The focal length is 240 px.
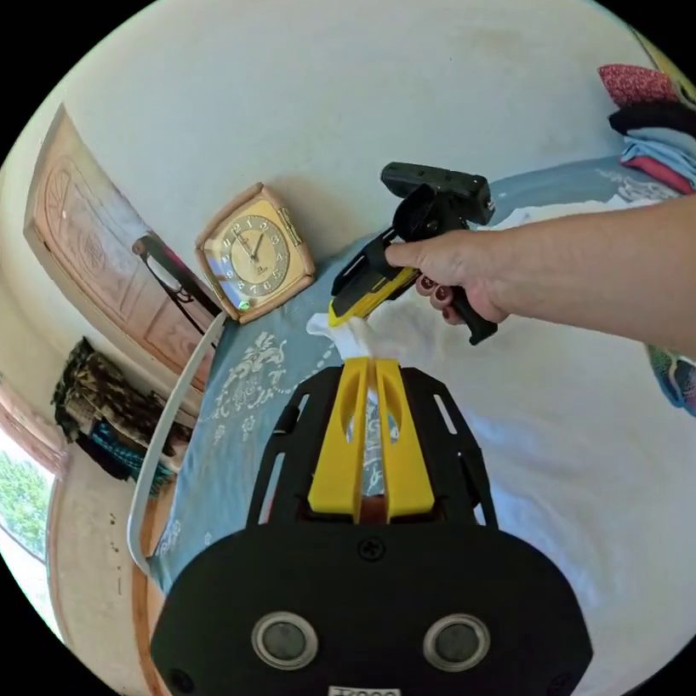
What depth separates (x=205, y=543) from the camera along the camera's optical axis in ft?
0.952

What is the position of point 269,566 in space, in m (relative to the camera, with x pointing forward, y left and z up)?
(0.039, 0.020, -0.049)

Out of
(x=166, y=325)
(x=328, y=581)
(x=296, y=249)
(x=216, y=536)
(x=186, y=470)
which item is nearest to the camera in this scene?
(x=328, y=581)

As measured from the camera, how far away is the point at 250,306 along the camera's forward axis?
79.1 cm

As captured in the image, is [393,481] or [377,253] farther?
[377,253]

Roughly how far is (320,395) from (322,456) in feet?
0.096

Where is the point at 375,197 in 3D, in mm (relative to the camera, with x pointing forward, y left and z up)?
(646, -73, 456)

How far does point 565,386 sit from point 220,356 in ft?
2.838

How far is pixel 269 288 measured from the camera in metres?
0.747

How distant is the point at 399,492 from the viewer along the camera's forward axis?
0.060 m

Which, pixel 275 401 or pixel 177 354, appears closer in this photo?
pixel 275 401

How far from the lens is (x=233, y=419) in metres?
0.477

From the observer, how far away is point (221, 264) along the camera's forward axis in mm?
749

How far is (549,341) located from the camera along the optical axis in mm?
208

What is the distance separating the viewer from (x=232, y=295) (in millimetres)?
793

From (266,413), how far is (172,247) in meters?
0.820

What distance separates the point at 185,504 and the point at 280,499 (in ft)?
1.839

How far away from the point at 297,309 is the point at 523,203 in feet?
2.033

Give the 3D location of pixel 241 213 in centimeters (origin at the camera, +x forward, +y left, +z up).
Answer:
(66.0, 34.3, 42.4)

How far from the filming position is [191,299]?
2.991ft

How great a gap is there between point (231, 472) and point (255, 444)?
0.076 meters

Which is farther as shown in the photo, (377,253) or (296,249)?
(296,249)

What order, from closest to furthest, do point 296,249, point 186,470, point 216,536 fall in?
1. point 216,536
2. point 186,470
3. point 296,249
